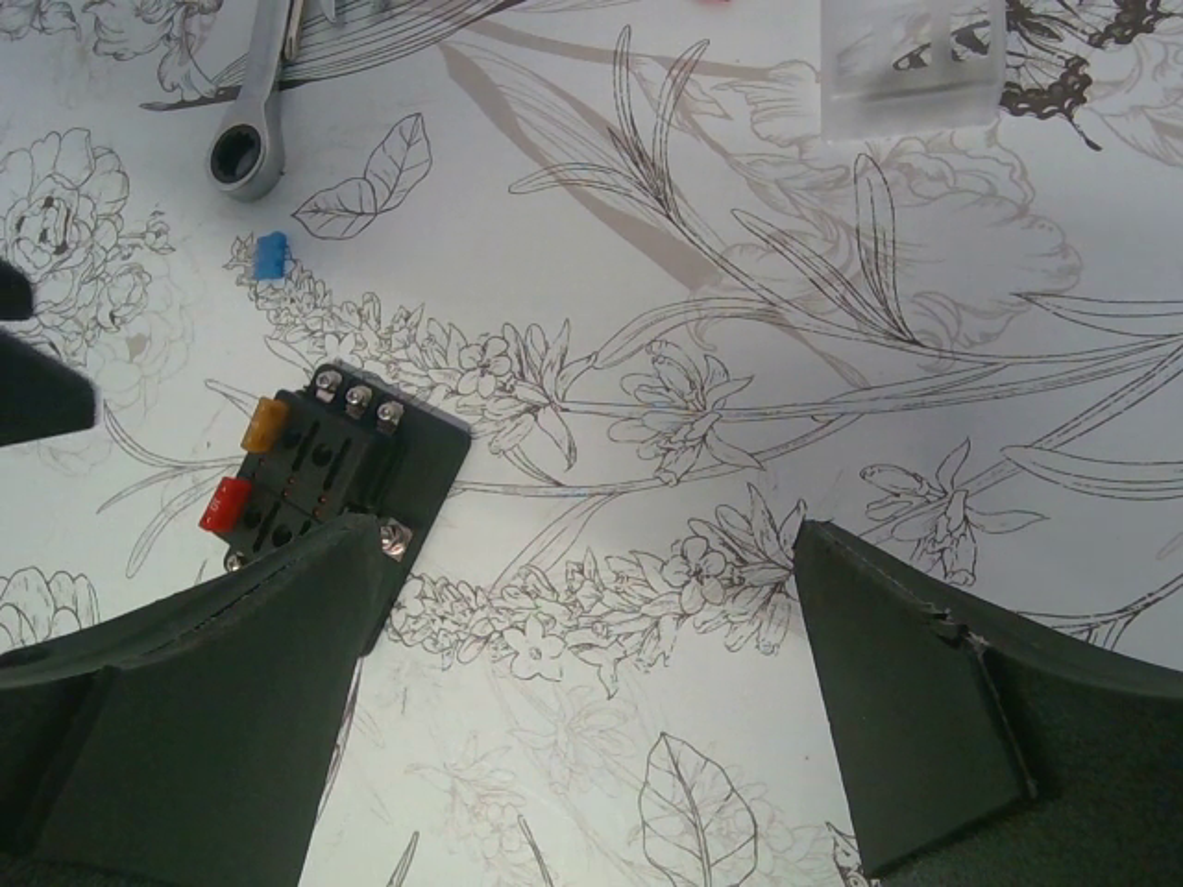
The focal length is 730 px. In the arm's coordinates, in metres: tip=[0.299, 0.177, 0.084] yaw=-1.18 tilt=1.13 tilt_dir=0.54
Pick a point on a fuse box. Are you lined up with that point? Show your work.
Fuse box: pixel (333, 472)
Where the gripper would land if lowered vertically: (657, 561)
Error right in the picture ≈ -0.105 m
Error up in the picture ≈ 0.029 m
Picture right, in the arm's axes = (cos(yaw), sin(yaw)) = (cos(-1.18), sin(-1.18)) = (0.381, -0.925)
Picture up, in the arm's axes = (-sin(yaw), cos(yaw)) = (0.925, 0.381)
Move = error right × picture right + error up × picture up = -0.105 × (0.381, -0.925) + 0.029 × (0.925, 0.381) = (-0.013, 0.108) m
New position = tip + move = (0.299, 0.177) + (-0.013, 0.108) = (0.286, 0.285) m
Distance to move = √((-0.013)² + 0.108²) = 0.109 m
Lined up (within 0.02 m)? 0.109 ≥ 0.02, so no
